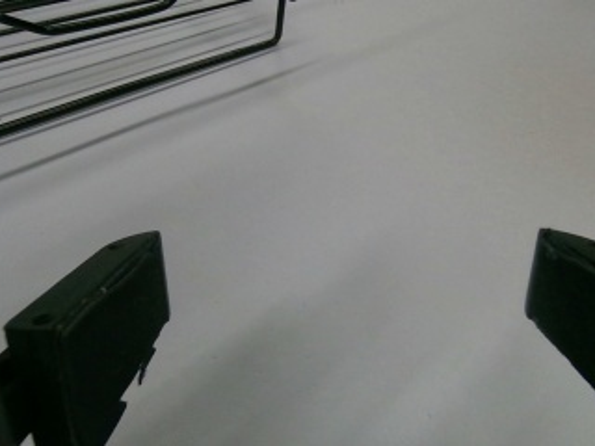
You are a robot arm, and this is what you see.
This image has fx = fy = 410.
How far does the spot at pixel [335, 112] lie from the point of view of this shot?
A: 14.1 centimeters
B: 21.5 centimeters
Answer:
B
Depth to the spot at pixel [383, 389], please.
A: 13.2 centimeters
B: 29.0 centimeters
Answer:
A
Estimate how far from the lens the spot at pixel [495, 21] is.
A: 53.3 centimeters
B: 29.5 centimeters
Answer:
B
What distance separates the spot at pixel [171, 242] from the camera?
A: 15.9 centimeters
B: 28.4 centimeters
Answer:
A
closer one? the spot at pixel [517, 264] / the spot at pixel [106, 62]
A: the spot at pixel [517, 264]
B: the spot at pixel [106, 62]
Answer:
A
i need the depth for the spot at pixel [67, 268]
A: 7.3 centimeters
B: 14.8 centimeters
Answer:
B
